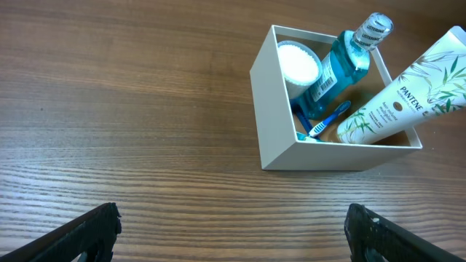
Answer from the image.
- how far sideways is the Pantene tube at x=424, y=94 from the tool tip
(A) 0.21 m left
(B) 0.21 m right
- B
- how far till the fingertips are even with the toothbrush at x=344, y=106
(A) 0.30 m
(B) 0.14 m
- A
- Tell me the along-axis distance from the gripper's tips to the Pantene tube at x=424, y=94.
(A) 0.09 m
(B) 0.04 m
(C) 0.18 m
(D) 0.39 m
- C
- left or right for the toothbrush at x=344, y=106
(A) right
(B) left
- A
